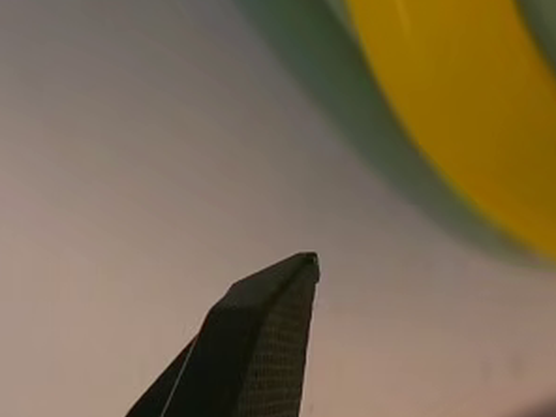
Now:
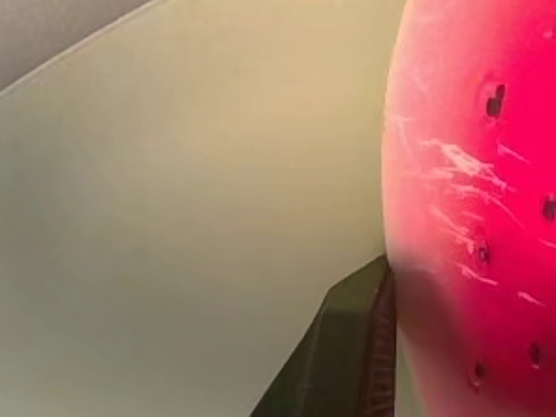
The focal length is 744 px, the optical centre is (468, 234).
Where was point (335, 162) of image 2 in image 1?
out of view
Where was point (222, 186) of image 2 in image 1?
out of view
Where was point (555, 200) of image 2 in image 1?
out of view
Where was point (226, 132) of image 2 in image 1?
out of view
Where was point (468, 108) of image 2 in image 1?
out of view
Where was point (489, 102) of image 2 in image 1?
out of view
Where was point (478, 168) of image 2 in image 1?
out of view
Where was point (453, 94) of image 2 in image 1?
out of view
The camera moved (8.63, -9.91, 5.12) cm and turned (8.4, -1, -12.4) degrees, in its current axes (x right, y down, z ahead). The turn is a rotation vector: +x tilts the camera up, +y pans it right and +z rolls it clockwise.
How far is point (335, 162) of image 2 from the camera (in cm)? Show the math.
Same point in image 1: out of view, so can't triangulate
Estimated depth ~ 12.3 cm
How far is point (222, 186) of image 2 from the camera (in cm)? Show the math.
Same point in image 1: out of view, so can't triangulate
Estimated depth ~ 12.1 cm
